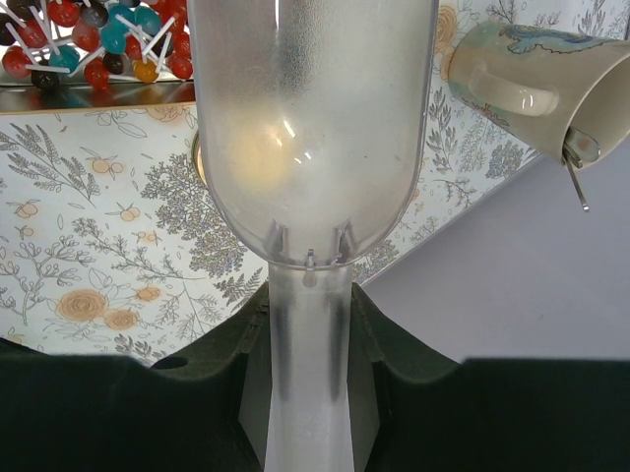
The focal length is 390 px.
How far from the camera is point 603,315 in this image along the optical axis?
423 millimetres

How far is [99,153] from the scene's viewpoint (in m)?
0.280

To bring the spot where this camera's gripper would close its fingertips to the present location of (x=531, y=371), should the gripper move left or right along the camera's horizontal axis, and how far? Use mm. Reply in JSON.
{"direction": "right", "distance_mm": 20}

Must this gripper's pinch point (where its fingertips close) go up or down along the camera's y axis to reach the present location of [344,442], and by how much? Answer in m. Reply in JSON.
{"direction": "down", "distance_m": 0.050}

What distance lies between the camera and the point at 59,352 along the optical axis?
370mm

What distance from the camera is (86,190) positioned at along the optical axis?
0.953 feet

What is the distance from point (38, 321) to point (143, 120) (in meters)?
0.208

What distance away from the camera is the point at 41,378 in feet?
0.108

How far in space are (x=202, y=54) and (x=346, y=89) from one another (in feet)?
0.116

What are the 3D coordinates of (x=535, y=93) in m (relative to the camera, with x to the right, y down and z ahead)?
(0.150, -0.100, 0.262)

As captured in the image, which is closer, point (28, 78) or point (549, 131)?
point (28, 78)

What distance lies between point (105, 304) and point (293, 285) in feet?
1.049

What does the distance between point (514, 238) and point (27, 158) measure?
20.82 inches

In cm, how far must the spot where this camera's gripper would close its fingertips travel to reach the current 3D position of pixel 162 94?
17.2

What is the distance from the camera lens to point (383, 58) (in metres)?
0.086

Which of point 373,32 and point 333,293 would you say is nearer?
point 373,32

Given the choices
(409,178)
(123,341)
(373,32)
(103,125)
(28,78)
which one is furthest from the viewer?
(123,341)

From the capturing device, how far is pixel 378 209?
0.334ft

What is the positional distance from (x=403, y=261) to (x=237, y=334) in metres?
0.466

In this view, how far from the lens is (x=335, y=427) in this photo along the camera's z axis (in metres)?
0.126

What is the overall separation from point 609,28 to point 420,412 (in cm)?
55.9

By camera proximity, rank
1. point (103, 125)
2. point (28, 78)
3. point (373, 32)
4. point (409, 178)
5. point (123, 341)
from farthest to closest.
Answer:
1. point (123, 341)
2. point (103, 125)
3. point (28, 78)
4. point (409, 178)
5. point (373, 32)

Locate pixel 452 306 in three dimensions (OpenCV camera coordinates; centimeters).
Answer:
(17.5, 8.4, 49.3)

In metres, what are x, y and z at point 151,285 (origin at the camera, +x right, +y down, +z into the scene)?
(-0.158, 0.043, 0.369)

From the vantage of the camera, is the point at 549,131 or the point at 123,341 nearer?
the point at 549,131

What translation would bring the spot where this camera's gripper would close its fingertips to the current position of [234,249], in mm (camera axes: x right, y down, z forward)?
(-79, -10, 238)

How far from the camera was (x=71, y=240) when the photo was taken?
309mm
